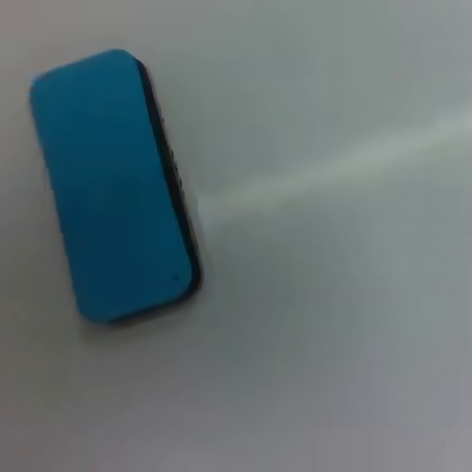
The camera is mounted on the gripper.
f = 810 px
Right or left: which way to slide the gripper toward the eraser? Left, as far as I can tell.
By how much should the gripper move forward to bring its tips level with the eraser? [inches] Approximately 9.3 in.
